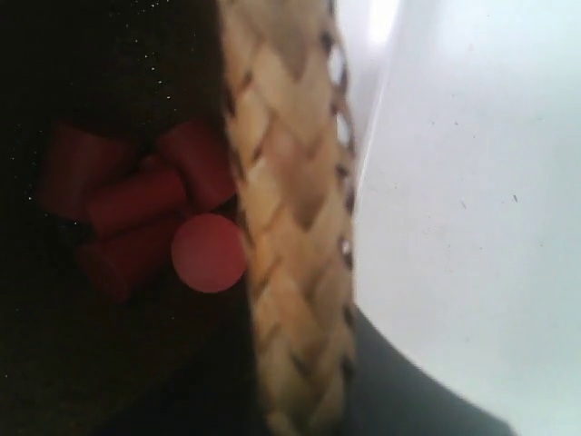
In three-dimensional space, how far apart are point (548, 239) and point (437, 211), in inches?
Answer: Close to 3.1 in.
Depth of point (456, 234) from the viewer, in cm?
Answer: About 32.2 cm.
